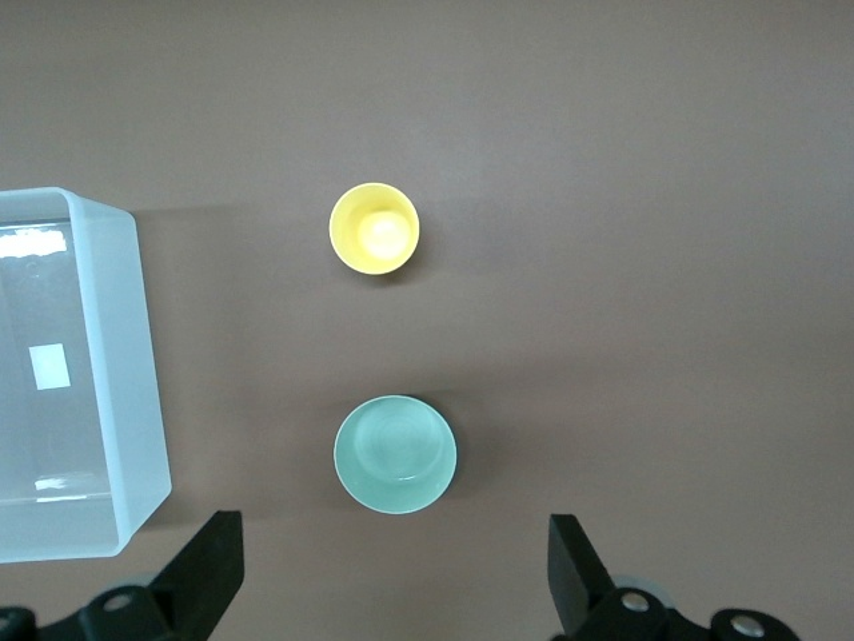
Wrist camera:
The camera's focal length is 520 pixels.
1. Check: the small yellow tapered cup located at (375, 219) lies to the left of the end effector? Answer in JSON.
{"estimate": true}
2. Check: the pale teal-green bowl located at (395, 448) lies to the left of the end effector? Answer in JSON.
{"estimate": true}
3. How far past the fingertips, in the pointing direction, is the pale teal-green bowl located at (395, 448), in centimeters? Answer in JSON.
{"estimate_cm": 38.7}
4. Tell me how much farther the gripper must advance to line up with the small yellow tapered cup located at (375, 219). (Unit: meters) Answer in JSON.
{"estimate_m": 0.363}
